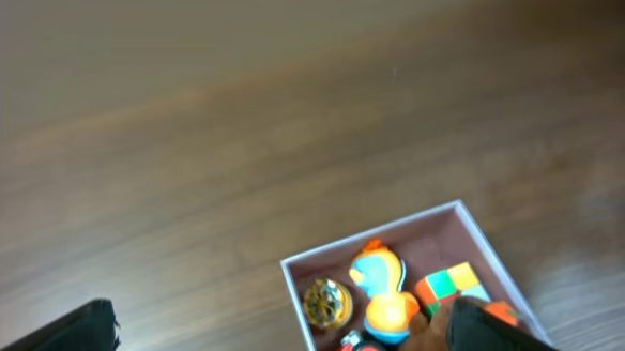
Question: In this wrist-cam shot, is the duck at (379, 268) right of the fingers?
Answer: yes

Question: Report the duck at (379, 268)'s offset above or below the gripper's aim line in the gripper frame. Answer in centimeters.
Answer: down by 15.5 cm

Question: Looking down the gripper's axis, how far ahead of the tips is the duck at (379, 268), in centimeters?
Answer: around 21.9 cm

